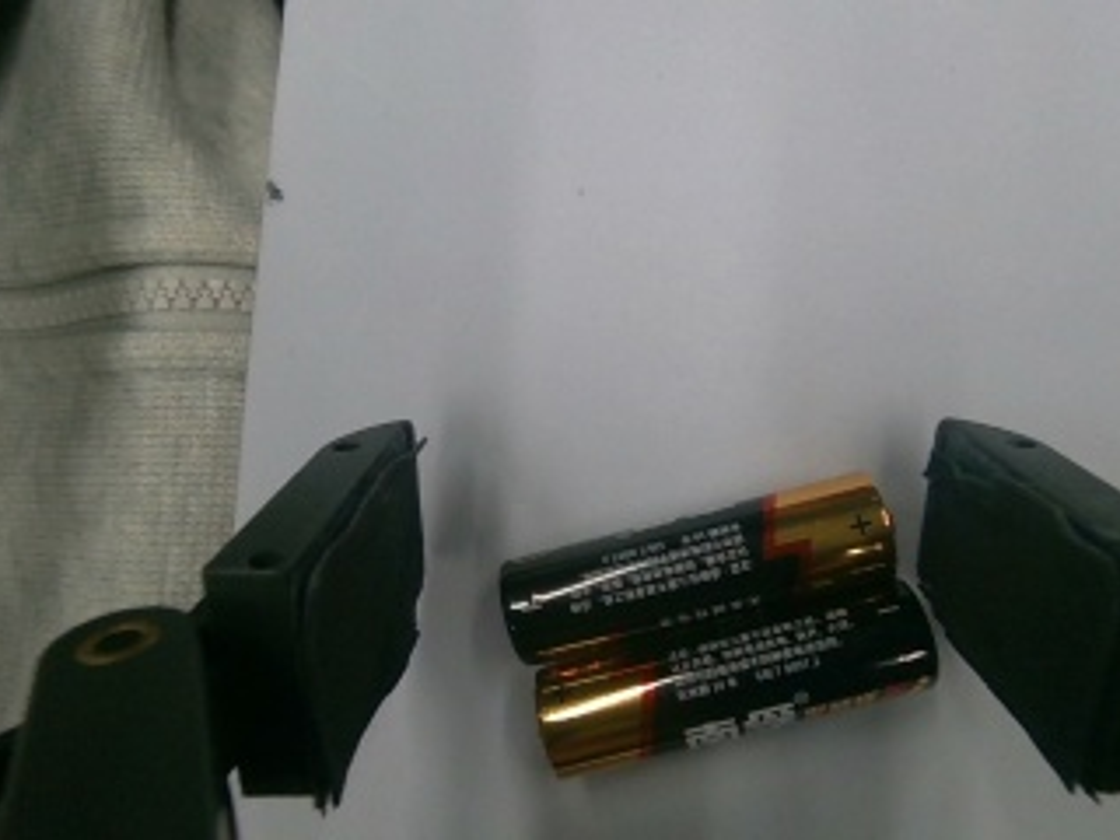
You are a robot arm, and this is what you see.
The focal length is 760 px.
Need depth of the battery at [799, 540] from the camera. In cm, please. Roughly 9.2 centimeters from the viewpoint.
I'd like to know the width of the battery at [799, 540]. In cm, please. My estimate is 1.2 centimeters.
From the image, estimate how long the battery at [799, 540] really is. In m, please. 0.048 meters or so.
